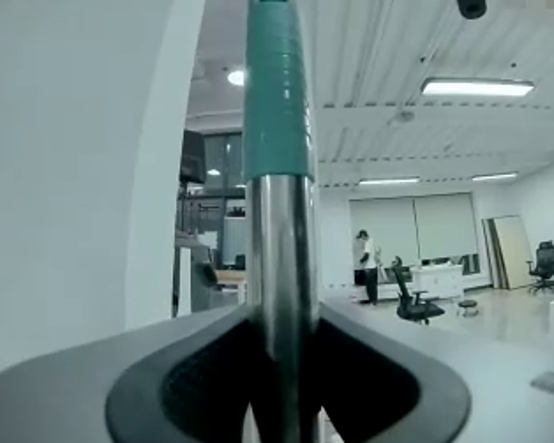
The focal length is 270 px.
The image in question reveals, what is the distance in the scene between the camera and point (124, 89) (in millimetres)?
268

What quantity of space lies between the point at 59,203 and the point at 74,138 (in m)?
0.081

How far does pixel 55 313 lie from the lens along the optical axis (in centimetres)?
23.9

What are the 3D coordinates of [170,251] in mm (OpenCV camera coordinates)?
(-133, 40, 324)

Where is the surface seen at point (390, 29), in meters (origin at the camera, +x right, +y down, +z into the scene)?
(0.869, -1.416, 1.571)

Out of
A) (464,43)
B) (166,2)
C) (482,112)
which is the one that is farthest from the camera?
(482,112)

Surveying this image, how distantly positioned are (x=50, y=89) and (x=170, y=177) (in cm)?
23.5

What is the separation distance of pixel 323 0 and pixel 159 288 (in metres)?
1.910

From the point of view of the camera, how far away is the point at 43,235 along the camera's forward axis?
253 mm

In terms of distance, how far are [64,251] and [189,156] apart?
139.0 cm

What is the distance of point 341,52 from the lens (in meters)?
1.869

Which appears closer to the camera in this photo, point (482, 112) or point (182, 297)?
point (182, 297)

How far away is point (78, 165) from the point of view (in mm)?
260

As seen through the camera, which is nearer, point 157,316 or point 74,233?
point 74,233

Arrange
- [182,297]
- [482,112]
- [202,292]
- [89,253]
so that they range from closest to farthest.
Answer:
[89,253] → [182,297] → [202,292] → [482,112]

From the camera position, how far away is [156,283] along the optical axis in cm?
28.9

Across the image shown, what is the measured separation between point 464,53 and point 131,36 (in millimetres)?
2638

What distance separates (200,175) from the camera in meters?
1.529

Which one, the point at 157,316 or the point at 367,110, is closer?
the point at 157,316

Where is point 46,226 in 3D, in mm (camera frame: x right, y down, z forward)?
(-265, 16, 254)

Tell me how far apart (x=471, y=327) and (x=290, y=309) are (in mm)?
4452

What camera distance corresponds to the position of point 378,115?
2.710 m

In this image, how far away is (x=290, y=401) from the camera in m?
0.086
